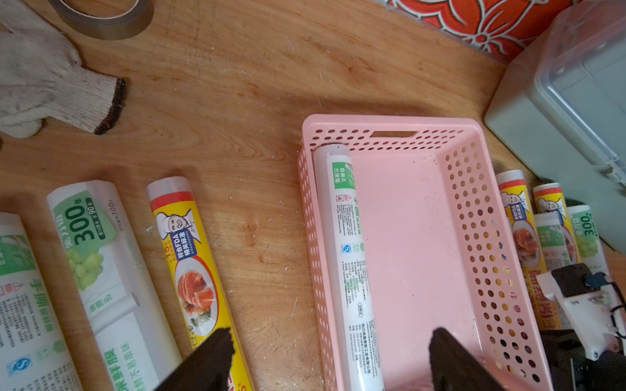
Question: The basket seen at (391, 123) — depth? In centimetres, please. Tell me briefly.
Answer: 29.1 centimetres.

Question: I need to know which is nearer the camera, the spot at (167, 90) or the spot at (538, 61). Answer in a sentence.
Answer: I'd say the spot at (167, 90).

Question: What depth would a depth sensor at the camera report for the spot at (344, 85)? In centimetres, please. Answer in a sentence.
Answer: The spot at (344, 85) sits about 38.9 centimetres away.

Question: From this vantage point, how far off is the spot at (290, 249)? In centimetres, please. Tell me briefly.
Answer: 31.0 centimetres or so.

